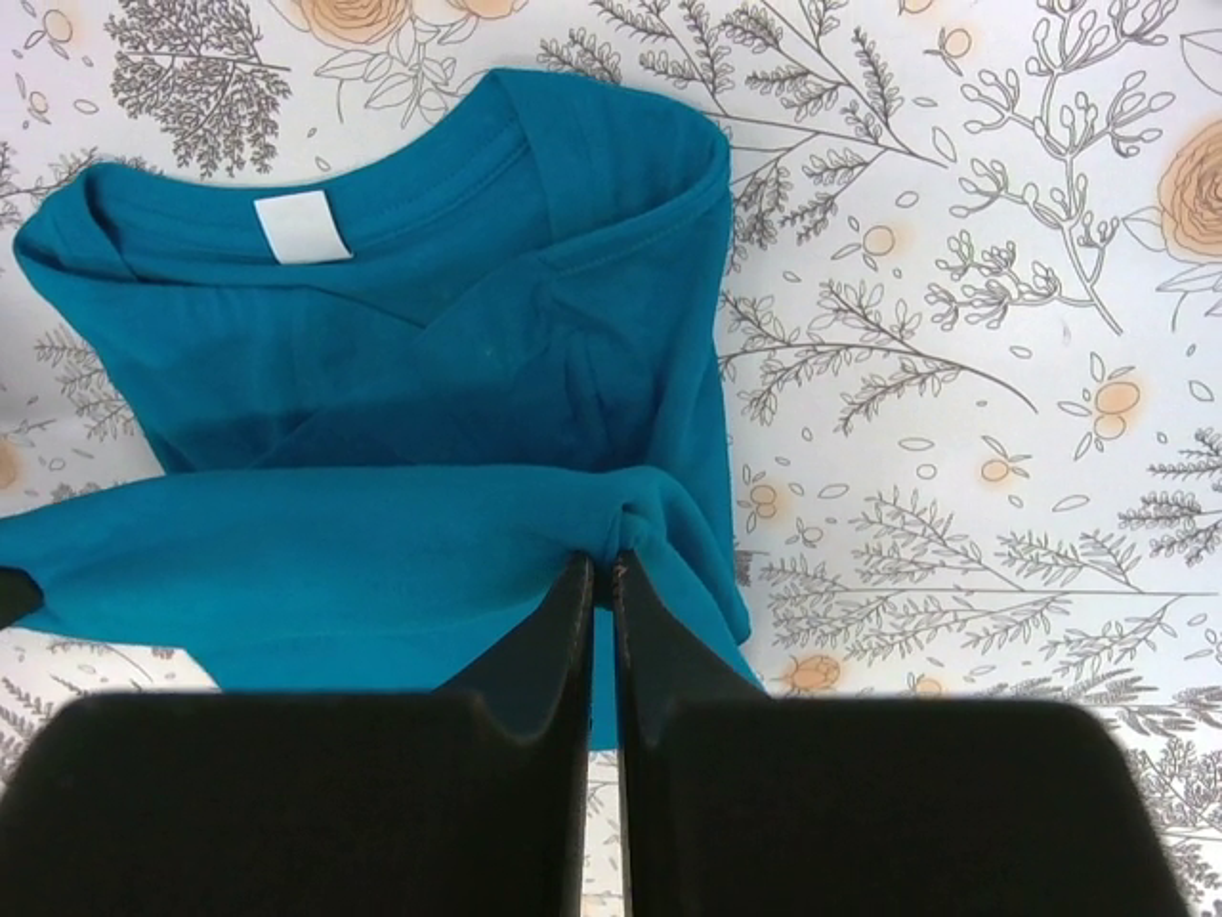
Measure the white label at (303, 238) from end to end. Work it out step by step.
True size ≈ 2.2 cm
Opposite edges: (297, 193), (307, 263)
Apparent size = √((307 - 297)² + (263 - 193)²) = 71 px
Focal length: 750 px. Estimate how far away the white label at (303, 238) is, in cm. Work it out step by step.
Distance from the camera = focal length × true size / apparent size = 750 × 2.2 / 71 = 23.2 cm
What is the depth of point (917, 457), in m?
0.256
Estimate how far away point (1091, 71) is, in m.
0.202
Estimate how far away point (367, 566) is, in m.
0.187
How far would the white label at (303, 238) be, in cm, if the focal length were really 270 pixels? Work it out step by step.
Distance from the camera = focal length × true size / apparent size = 270 × 2.2 / 71 = 8.4 cm
